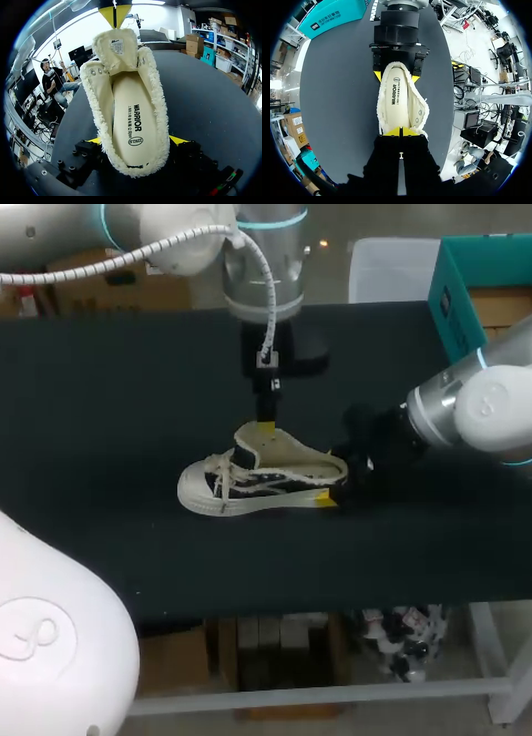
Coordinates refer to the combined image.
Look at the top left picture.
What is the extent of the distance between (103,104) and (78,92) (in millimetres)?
241

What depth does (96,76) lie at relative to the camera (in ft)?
0.324

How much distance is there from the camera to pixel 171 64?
32.7 cm

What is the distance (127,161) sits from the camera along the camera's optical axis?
0.230 ft

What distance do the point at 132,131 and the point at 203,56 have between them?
1743mm

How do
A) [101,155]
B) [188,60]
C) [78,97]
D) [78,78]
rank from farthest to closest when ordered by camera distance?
1. [78,78]
2. [188,60]
3. [78,97]
4. [101,155]

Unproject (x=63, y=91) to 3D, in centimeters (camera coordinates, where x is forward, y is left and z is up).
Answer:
(123.2, 144.6, 25.2)

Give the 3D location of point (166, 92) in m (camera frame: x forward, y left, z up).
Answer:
(0.188, -0.069, 0.027)

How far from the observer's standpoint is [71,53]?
1668 mm

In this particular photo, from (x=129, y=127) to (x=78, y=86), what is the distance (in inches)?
75.38

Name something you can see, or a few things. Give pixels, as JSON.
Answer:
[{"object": "tongue", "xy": [118, 47]}]

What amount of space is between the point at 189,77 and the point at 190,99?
0.117 metres

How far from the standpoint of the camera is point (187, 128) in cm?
11.6

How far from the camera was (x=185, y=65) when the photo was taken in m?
0.322

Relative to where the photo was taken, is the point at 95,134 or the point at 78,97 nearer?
the point at 95,134

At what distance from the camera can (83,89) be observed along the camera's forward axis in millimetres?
265

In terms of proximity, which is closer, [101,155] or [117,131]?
[101,155]

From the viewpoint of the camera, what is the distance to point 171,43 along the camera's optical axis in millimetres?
1405
